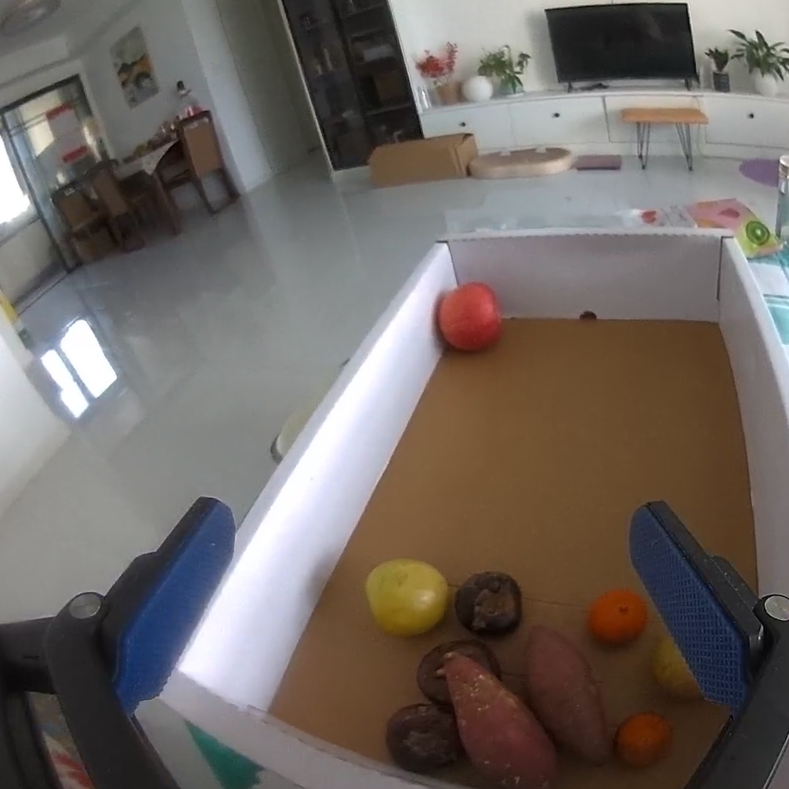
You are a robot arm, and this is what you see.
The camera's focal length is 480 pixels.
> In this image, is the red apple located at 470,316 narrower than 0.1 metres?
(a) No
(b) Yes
b
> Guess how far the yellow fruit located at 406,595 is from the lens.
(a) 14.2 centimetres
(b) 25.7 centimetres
b
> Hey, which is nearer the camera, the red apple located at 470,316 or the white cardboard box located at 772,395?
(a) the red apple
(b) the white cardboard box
b
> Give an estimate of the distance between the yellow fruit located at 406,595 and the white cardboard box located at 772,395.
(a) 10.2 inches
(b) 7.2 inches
a
